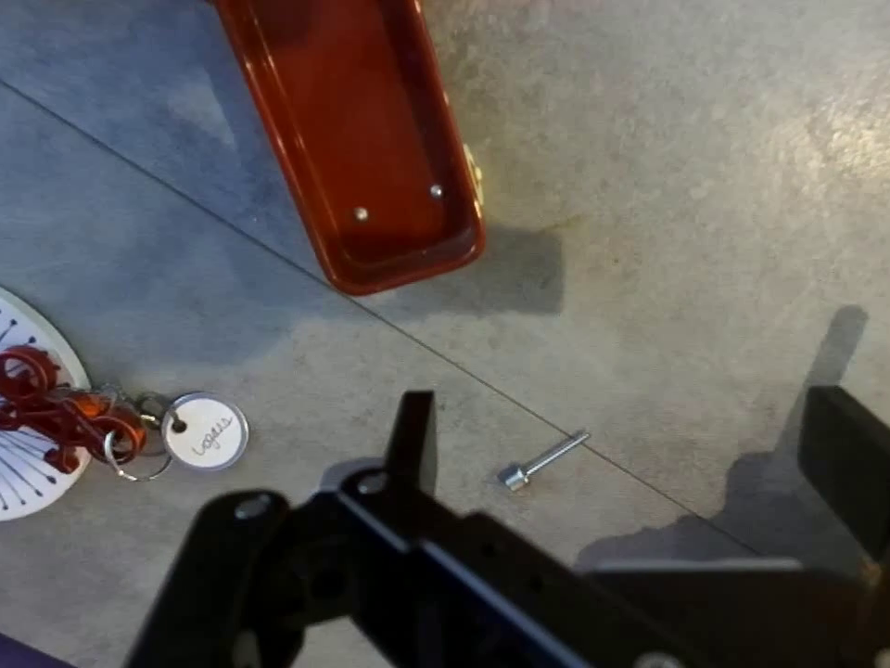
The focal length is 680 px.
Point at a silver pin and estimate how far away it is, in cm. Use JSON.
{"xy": [546, 459], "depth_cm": 27.1}
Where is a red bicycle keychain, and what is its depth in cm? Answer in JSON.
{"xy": [69, 413], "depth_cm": 24.6}
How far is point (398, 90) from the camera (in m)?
0.197
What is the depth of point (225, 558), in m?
0.096
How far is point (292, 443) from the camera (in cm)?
27.0
